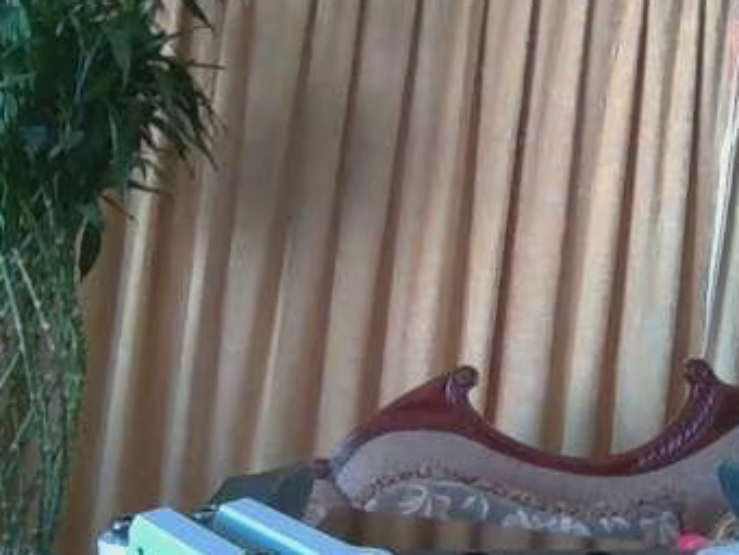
The estimated depth of the spot at pixel 309,229 from the camera is 2.67 m.
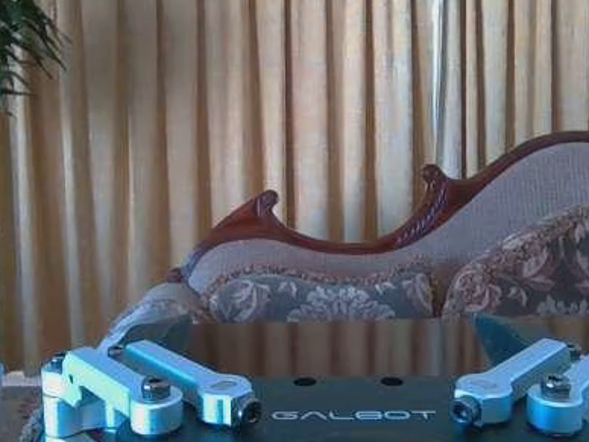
The estimated depth of the spot at pixel 251,113 from the camera is 2.52 m.
